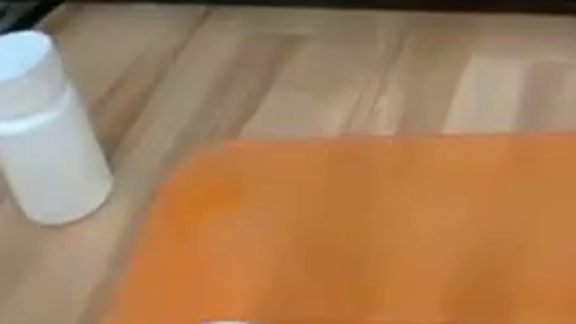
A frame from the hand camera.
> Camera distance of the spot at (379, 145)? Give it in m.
0.195
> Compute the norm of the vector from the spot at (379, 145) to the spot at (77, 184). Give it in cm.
14.5
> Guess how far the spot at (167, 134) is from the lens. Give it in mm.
338
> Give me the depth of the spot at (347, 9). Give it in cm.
40.9
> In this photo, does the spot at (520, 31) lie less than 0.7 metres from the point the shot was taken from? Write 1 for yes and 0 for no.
1
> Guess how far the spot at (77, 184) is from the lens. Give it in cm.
28.9
